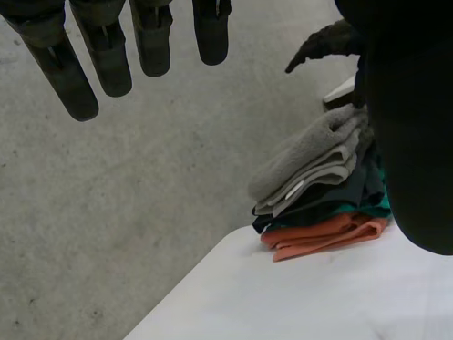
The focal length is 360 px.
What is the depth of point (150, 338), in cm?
64.4
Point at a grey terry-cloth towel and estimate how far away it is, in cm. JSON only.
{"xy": [334, 126], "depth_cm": 55.2}
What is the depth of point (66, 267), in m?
0.657
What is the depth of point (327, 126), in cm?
54.2
